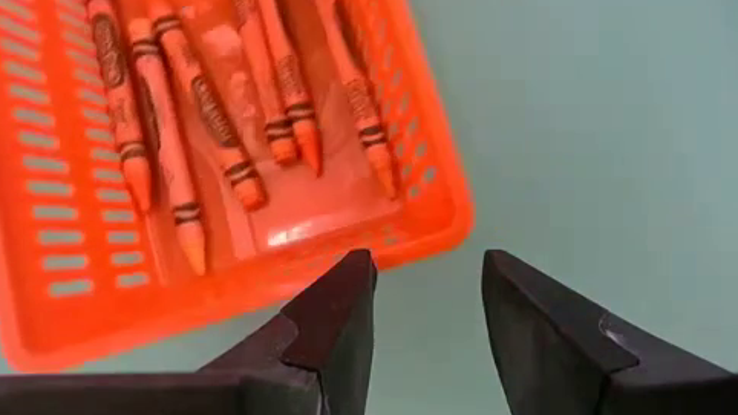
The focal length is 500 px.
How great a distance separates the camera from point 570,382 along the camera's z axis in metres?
0.067

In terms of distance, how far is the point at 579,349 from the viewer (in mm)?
64

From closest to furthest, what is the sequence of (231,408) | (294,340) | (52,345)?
1. (231,408)
2. (294,340)
3. (52,345)

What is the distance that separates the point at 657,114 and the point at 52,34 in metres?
0.208

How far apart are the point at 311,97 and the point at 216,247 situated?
6.2cm

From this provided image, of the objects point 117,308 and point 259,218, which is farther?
point 259,218

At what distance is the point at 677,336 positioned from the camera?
0.533 feet

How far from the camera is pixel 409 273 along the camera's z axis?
0.172 m

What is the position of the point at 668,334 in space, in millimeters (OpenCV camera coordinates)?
(100, 42, 163)

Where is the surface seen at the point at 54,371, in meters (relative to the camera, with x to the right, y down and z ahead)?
(-0.074, 0.038, 0.119)

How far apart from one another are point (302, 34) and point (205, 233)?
0.260 feet

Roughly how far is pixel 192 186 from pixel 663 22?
0.180 meters

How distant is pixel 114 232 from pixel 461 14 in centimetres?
14.3

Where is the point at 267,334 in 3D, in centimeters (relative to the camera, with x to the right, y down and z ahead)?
(-1.4, 1.7, 6.9)

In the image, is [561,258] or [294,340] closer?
[294,340]

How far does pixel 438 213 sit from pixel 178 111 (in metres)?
0.109

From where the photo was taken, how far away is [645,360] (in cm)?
6.0

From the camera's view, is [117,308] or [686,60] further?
[686,60]

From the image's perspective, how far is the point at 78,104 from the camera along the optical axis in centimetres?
16.4

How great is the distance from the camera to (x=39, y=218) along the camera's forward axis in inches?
5.38

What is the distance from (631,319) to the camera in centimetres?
16.5

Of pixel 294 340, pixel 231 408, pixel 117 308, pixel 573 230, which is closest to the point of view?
pixel 231 408

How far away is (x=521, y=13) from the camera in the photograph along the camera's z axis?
18.1 centimetres
